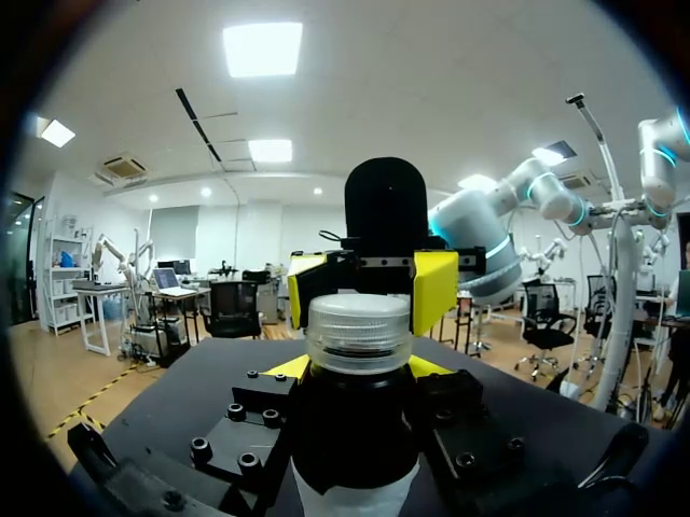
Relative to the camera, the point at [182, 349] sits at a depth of 6.7 ft.
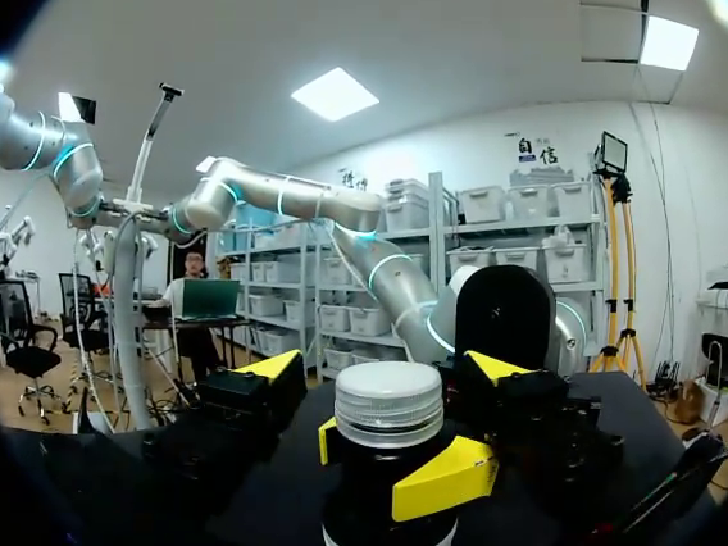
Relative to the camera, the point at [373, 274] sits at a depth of 1.6 ft.
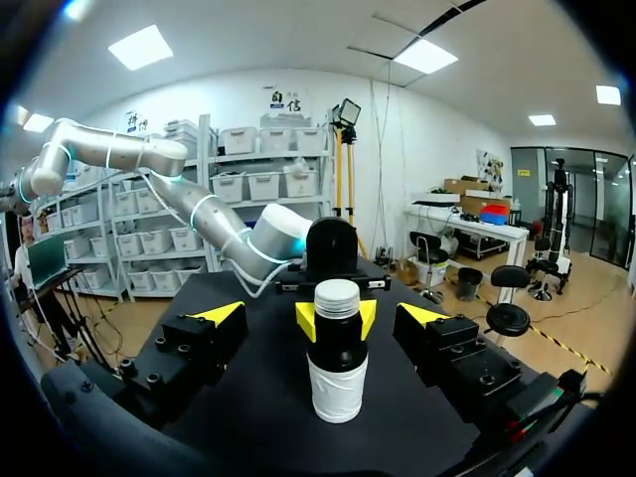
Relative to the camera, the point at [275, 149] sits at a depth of 5.7 ft.
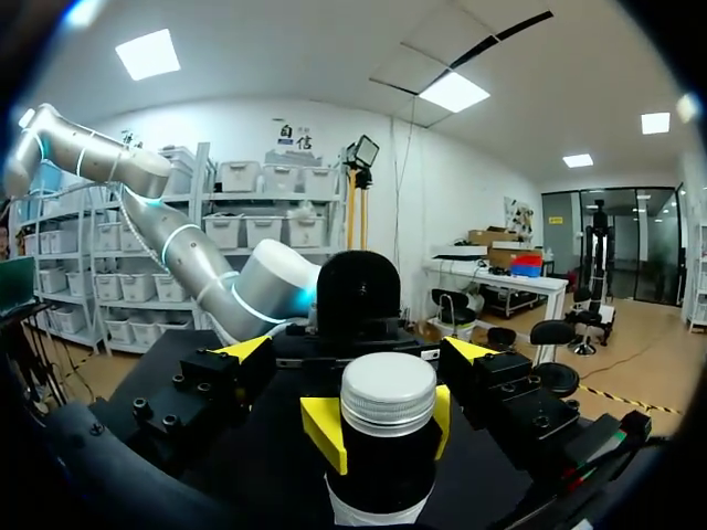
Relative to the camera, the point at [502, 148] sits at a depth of 9.6 ft.
